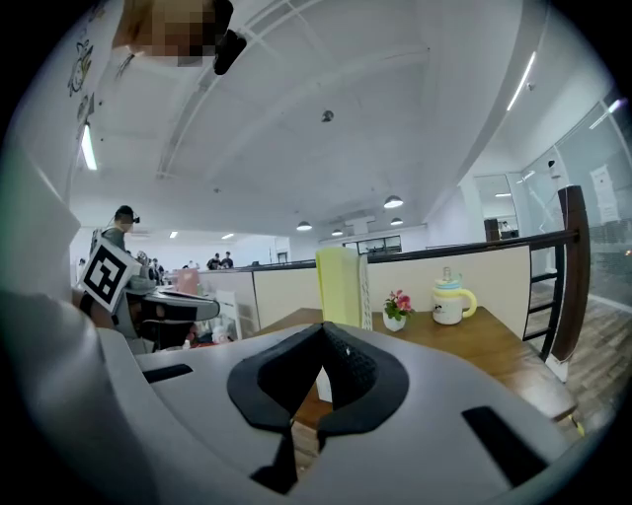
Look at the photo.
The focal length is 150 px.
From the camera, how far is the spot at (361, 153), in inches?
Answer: Approximately 121.7 in.
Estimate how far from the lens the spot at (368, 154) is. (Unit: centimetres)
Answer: It's 311.6 cm away.
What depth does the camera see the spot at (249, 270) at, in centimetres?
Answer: Maybe 120.8 cm.
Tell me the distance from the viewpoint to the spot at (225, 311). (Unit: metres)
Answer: 1.153 m.
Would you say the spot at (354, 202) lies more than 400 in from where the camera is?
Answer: no
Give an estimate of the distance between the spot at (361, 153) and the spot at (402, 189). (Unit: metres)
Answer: roughly 2.216 m
